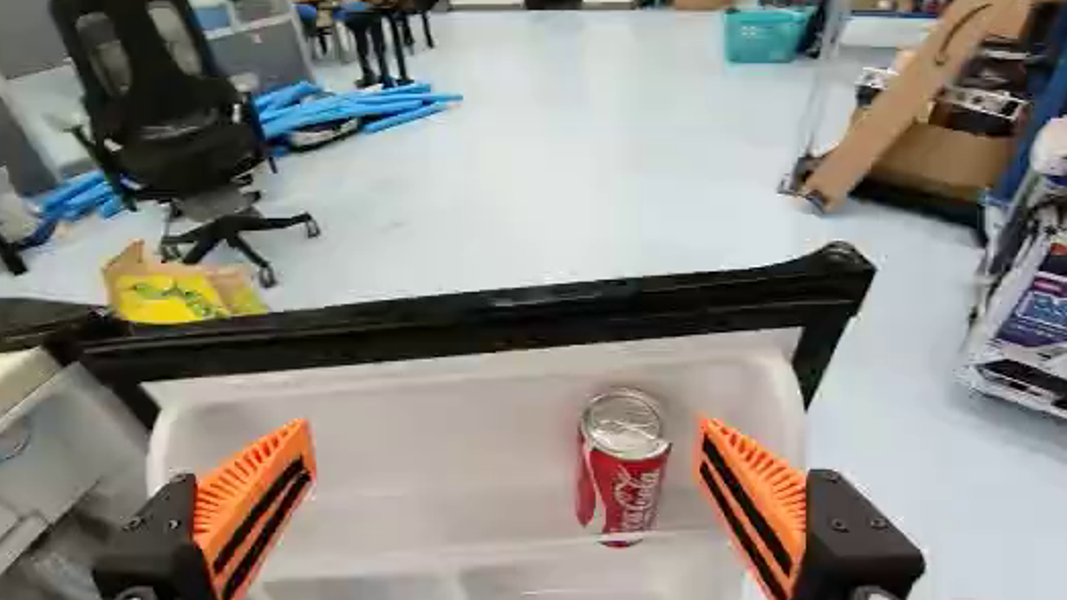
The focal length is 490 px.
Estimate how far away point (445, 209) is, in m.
2.165
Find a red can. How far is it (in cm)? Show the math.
Location: (623, 431)
Opposite edges: (582, 460), (666, 464)
Span in the image = sqrt((666 - 582)^2 + (464 - 460)^2) = 84 px
Actual span ≈ 4.8 cm
Depth = focal length * actual span / span in the image = 490 * 4.8 / 84 = 28.0 cm
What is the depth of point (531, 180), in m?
2.324
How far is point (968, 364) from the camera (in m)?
1.098
